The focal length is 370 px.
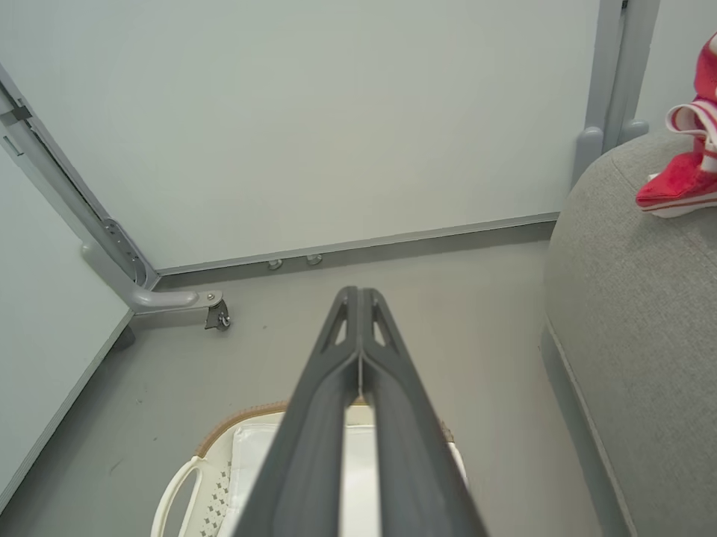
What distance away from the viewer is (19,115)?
56.0 centimetres

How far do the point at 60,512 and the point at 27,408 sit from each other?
0.165 meters

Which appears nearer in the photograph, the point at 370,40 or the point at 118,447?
the point at 370,40

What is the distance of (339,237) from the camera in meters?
0.727

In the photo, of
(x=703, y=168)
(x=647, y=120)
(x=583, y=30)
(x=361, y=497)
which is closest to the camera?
(x=703, y=168)

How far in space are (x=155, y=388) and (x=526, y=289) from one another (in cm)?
68.7

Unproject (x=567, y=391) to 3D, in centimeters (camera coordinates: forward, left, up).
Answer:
(48.2, -27.4, -16.1)

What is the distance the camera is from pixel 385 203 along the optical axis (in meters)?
0.669

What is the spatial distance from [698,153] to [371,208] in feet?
1.584

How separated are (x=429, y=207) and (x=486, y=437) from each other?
0.384m

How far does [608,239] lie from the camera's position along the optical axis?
30.5 cm

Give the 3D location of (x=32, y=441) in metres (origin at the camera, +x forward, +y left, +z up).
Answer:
(0.515, 0.492, -0.262)

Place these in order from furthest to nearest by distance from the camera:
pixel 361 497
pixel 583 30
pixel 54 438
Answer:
pixel 54 438
pixel 583 30
pixel 361 497

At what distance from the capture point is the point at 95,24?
0.494 meters

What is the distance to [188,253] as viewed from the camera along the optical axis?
775 millimetres

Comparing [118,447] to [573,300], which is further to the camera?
[118,447]

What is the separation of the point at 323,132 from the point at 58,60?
426mm

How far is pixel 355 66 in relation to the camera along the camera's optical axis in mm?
523

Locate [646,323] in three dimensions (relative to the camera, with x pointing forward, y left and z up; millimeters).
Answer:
(254, -200, -38)

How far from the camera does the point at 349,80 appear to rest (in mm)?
537

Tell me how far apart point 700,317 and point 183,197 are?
0.731m

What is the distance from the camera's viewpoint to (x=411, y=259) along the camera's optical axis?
2.483 ft
